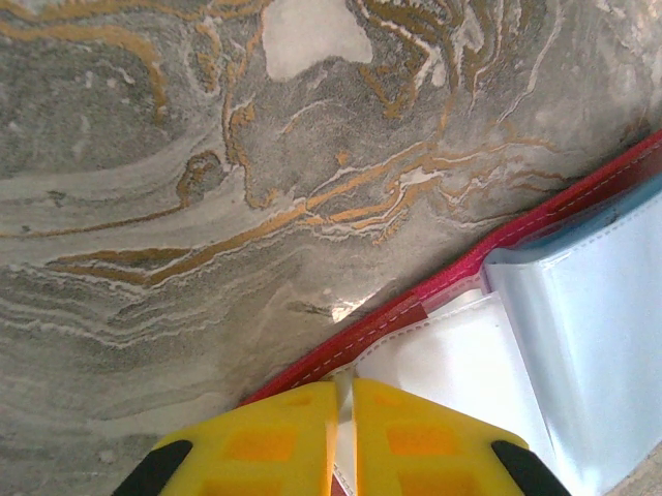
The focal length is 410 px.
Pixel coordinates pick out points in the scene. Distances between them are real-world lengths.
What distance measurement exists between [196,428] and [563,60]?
0.12 metres

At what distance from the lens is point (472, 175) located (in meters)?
0.10

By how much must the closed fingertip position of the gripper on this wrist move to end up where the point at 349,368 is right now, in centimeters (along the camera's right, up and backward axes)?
(0.2, 0.8, 0.0)

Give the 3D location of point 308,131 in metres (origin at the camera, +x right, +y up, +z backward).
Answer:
(-0.005, 0.022, -0.078)

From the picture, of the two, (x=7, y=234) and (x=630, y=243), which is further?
(x=630, y=243)

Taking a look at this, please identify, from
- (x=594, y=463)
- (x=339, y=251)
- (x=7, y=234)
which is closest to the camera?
(x=7, y=234)

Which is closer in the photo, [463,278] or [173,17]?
[173,17]

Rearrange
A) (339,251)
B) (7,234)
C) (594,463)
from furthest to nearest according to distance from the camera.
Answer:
(594,463), (339,251), (7,234)

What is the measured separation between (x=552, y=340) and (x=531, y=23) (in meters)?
0.08

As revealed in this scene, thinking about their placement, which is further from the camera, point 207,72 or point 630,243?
point 630,243

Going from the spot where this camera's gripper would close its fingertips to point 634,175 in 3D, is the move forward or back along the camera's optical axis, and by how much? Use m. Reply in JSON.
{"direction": "forward", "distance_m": 0.023}

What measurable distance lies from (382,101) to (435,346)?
0.189ft

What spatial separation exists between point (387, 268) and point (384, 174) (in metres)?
0.02

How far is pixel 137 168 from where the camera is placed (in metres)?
0.07

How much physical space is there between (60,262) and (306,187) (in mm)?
45

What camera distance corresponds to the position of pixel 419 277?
0.322 ft

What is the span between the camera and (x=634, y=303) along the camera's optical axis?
0.348 ft

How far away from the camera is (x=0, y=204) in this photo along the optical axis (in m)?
0.06

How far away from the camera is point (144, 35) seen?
0.208 ft

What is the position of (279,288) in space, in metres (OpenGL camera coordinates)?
(-0.012, -0.008, -0.084)

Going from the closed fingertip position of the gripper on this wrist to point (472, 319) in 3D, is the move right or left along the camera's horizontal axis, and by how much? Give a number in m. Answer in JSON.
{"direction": "right", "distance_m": 0.032}

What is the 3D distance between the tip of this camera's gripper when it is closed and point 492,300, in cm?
4.5

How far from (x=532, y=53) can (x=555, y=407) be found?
0.09m

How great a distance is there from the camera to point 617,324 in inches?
4.15

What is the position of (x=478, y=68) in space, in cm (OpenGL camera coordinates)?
(3.2, 4.0, -9.0)

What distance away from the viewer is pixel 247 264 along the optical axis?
0.261 ft

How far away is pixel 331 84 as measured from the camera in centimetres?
7.8
